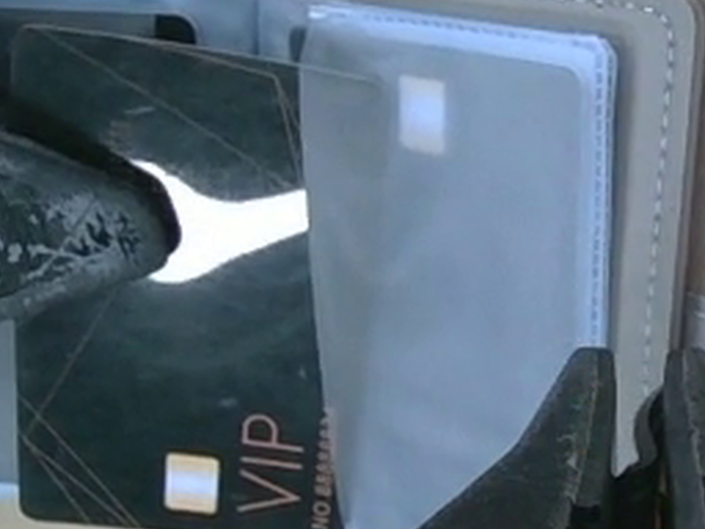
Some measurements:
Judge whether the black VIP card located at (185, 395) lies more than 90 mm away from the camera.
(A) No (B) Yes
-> (B)
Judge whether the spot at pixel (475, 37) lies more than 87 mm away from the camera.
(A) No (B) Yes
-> (B)
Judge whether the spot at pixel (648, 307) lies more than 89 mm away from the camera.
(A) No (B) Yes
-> (B)
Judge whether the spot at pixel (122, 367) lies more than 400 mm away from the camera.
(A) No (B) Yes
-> (A)
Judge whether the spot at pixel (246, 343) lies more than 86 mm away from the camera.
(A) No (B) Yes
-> (B)
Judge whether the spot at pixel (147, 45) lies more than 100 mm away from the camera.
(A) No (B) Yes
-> (B)
